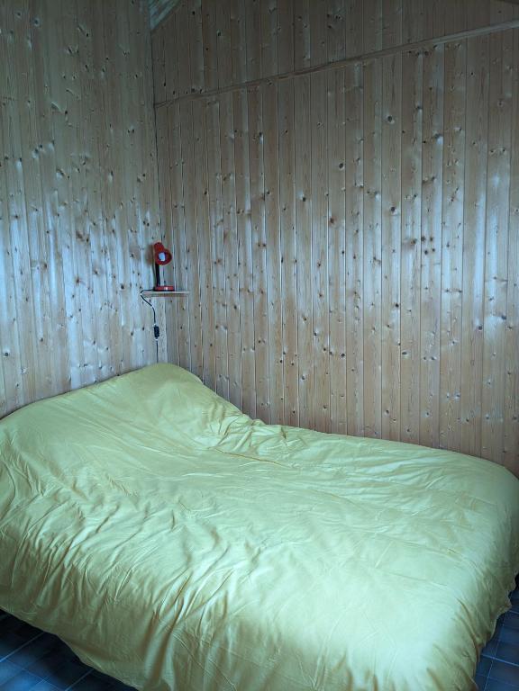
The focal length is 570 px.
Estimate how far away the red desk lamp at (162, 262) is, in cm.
345.7
